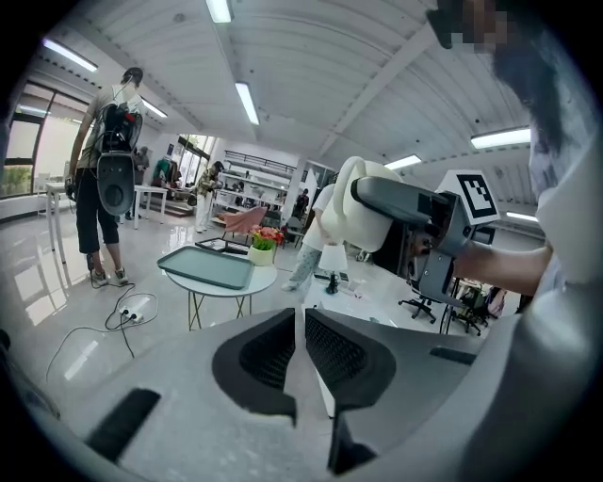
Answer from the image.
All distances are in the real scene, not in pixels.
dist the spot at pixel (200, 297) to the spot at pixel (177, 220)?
I get 10.0 ft.
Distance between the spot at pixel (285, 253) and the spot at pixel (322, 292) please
I get 6.8 ft.
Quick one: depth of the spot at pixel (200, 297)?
3.6 ft.
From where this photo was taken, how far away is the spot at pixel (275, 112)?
7.7 ft.
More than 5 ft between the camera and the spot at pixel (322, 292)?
no
